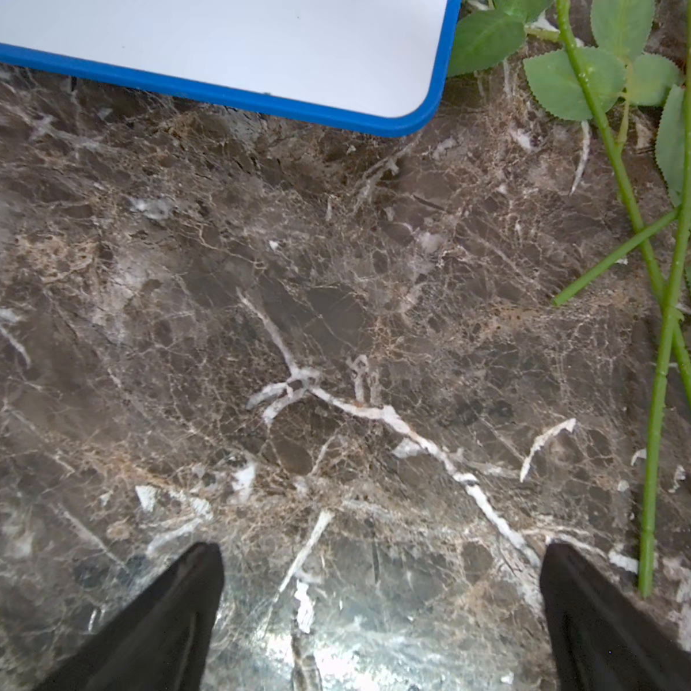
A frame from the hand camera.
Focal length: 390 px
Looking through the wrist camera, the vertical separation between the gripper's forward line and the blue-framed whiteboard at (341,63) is 11.3 centimetres up.
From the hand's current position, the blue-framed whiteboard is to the left.
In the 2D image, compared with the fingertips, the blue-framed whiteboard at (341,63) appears higher.
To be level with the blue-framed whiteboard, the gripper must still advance 13.4 centimetres.
